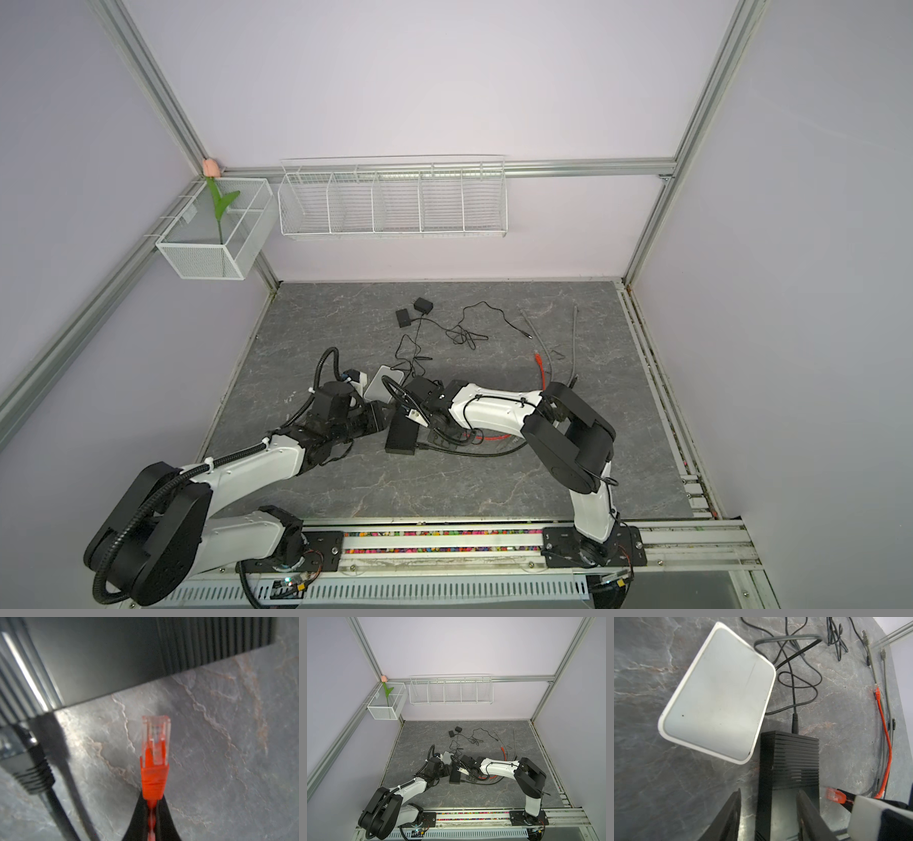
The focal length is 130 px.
depth of the point at <13, 833>
(Unit: mm) No need to be exact.

86

depth of the point at <110, 770>
(Unit: mm) No need to be exact.

87

depth of the point at <203, 825>
(Unit: mm) No need to be exact.

127

